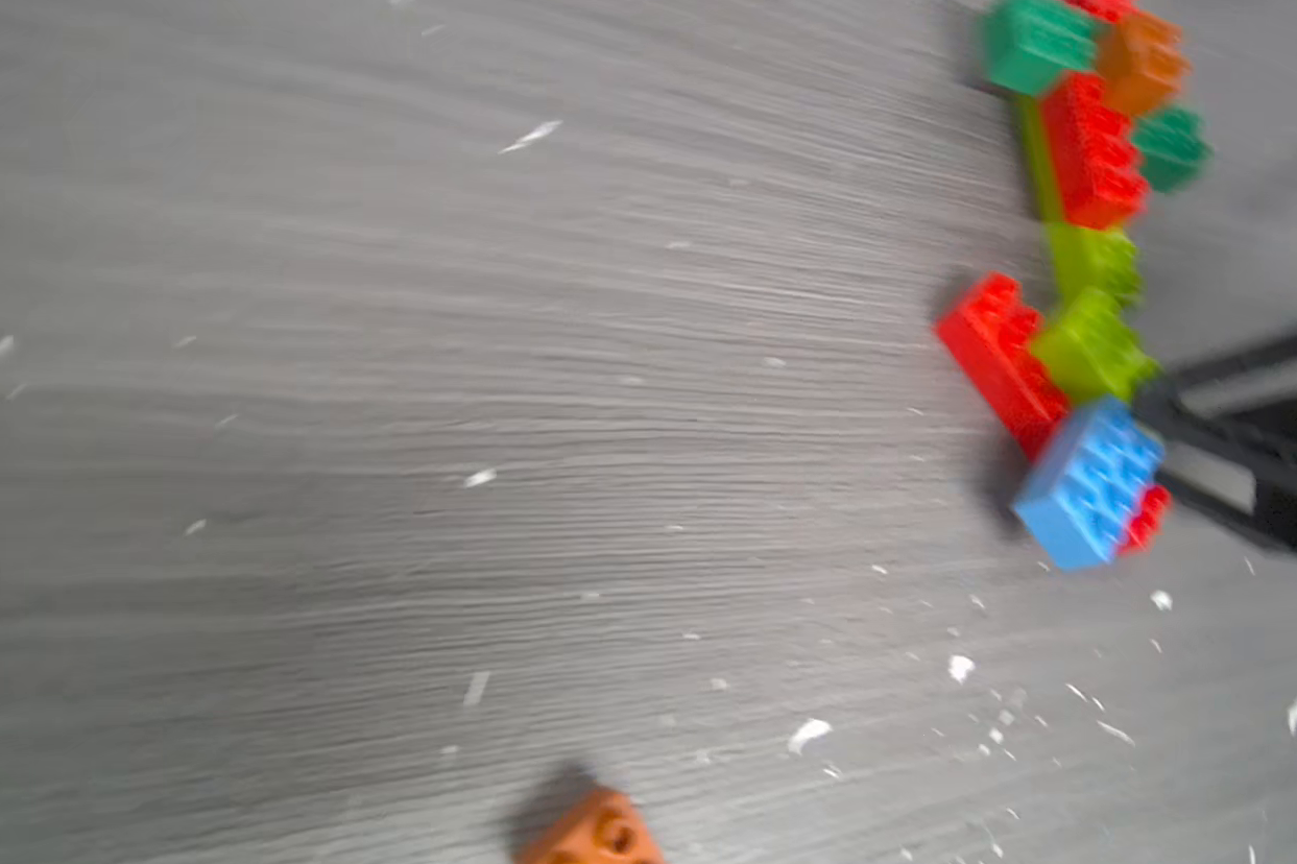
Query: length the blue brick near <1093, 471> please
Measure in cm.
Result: About 6.7 cm
